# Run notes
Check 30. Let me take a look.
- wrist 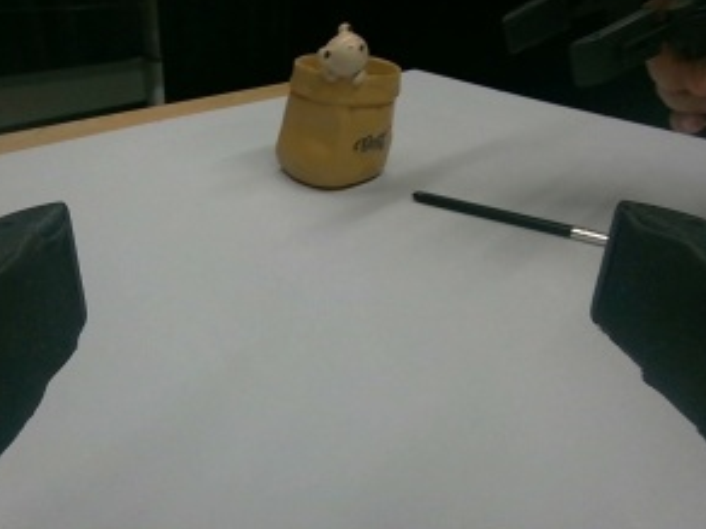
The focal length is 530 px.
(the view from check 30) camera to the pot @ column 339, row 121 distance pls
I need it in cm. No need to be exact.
35 centimetres

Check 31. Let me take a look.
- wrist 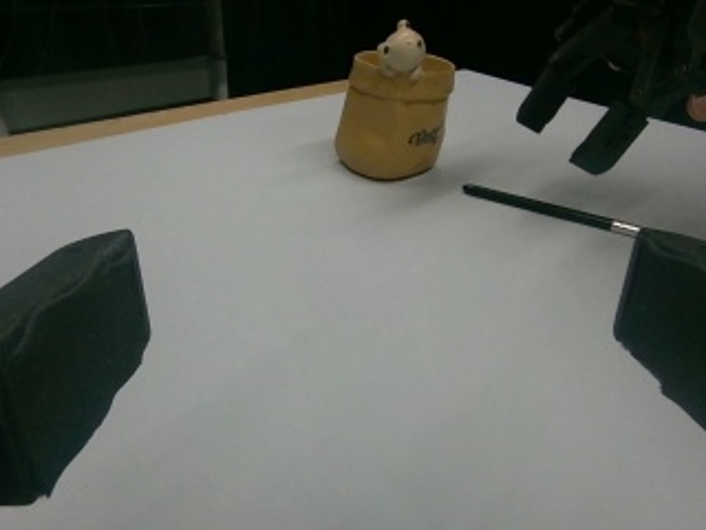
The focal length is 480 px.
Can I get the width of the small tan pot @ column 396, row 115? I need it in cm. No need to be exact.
7 centimetres

